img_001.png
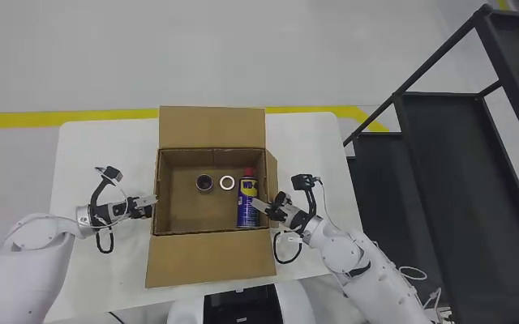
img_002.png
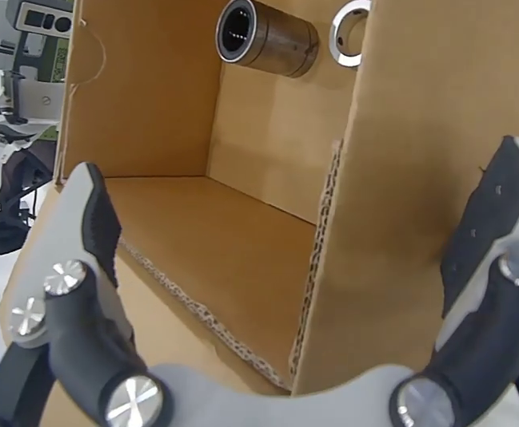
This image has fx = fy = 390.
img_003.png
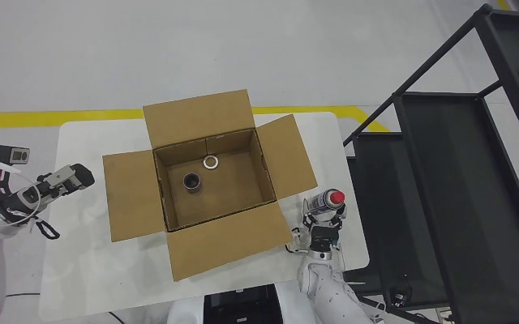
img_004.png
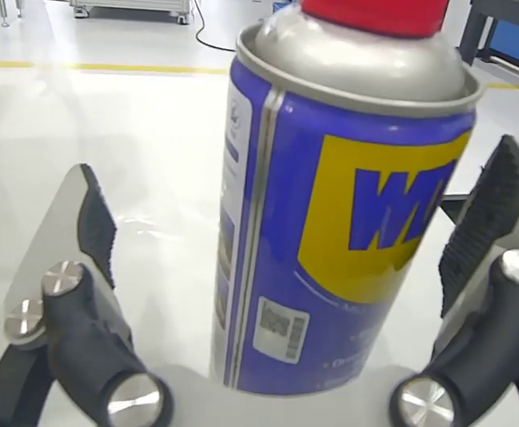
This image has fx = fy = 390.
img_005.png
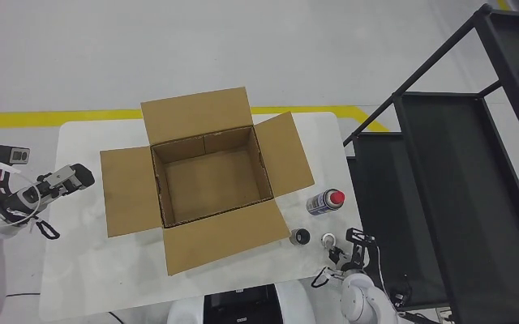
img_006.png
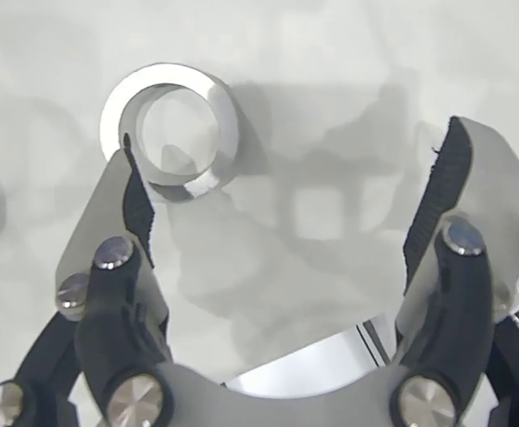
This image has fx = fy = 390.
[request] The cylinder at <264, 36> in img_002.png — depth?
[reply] about 0.263 m
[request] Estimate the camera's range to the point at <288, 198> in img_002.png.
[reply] about 0.335 m
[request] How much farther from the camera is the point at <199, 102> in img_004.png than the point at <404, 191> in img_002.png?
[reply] 0.296 m
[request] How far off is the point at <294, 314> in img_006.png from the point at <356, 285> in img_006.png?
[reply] about 0.029 m
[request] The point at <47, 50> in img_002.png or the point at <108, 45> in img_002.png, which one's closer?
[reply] the point at <108, 45> in img_002.png
